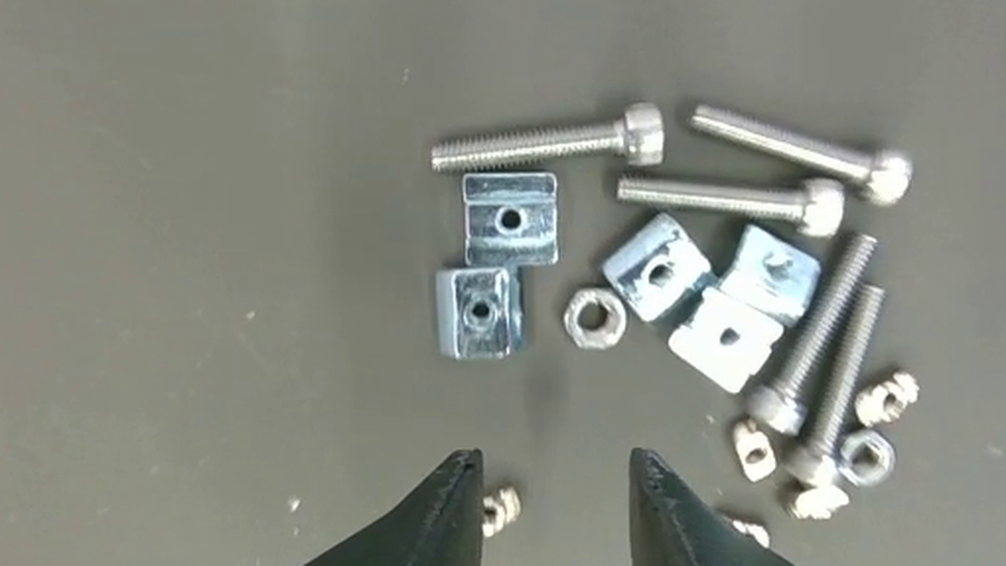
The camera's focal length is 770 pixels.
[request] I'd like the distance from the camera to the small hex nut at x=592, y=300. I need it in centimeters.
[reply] 17
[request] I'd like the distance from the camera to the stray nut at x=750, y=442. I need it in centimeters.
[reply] 18
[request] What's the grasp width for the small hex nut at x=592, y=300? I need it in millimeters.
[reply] 14
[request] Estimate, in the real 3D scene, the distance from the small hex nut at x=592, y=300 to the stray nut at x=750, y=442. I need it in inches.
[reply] 2
